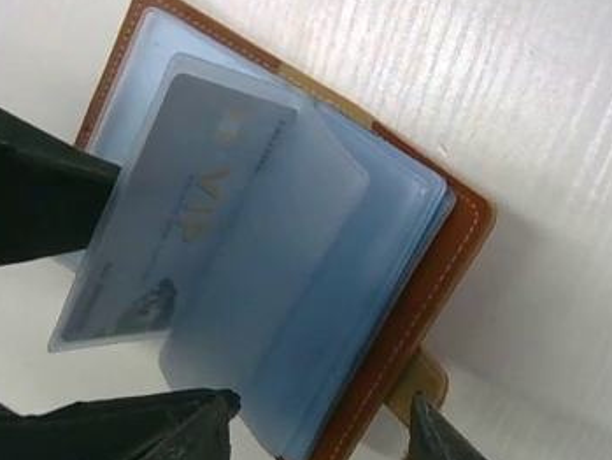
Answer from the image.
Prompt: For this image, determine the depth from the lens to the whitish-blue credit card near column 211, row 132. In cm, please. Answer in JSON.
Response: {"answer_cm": 19.2}

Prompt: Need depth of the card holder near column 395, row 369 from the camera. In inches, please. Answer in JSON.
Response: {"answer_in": 8.2}

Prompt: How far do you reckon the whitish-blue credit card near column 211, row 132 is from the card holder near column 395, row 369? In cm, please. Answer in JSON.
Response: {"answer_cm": 8.6}

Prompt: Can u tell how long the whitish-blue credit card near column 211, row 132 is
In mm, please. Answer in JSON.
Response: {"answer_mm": 90}

